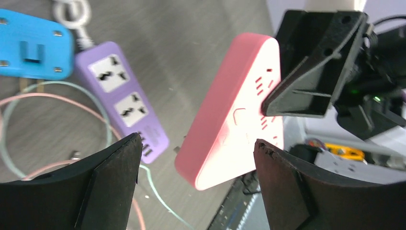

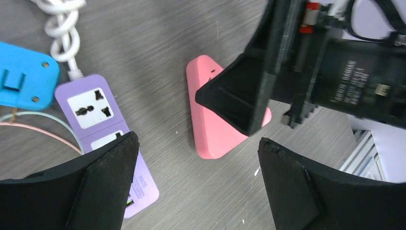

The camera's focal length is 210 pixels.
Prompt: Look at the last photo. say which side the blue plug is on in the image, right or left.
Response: left

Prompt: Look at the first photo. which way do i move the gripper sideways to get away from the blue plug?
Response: right

